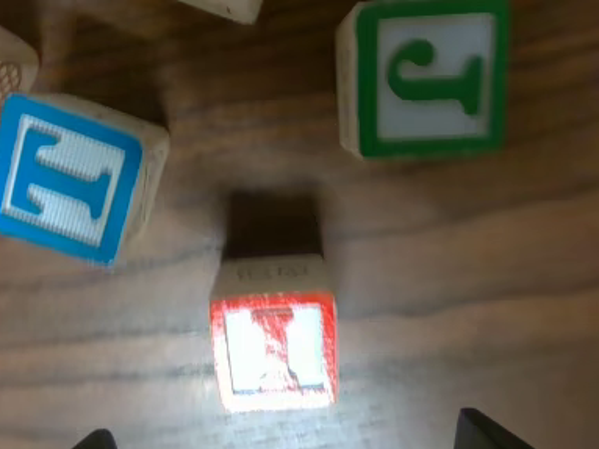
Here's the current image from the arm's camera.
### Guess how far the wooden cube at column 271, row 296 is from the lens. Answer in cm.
11.7

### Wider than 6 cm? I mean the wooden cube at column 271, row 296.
no

